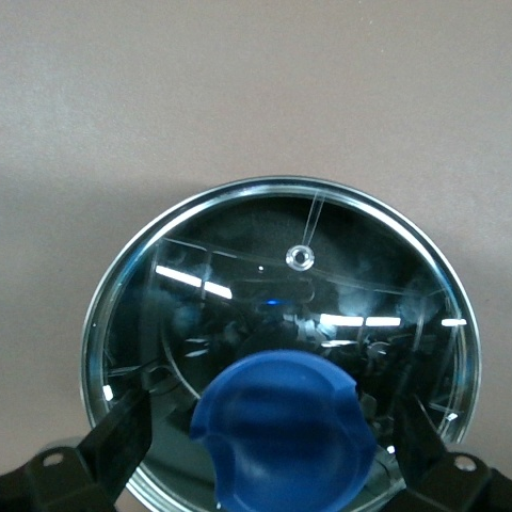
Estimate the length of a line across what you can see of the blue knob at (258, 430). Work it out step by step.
Real size ~ 5.8 cm
Edge pixels: (190, 430), (371, 430)
Size in the image = 371 - 190 = 181 px
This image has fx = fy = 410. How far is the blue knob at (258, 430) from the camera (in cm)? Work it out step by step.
Distance from the camera = focal length * real size / size in the image = 410 * 5.8 / 181 = 13.1 cm
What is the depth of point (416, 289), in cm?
18.5
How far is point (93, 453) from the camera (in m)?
0.11
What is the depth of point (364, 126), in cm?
24.8
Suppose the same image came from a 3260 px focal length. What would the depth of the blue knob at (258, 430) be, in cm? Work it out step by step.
Distance from the camera = focal length * real size / size in the image = 3260 * 5.8 / 181 = 104.5 cm
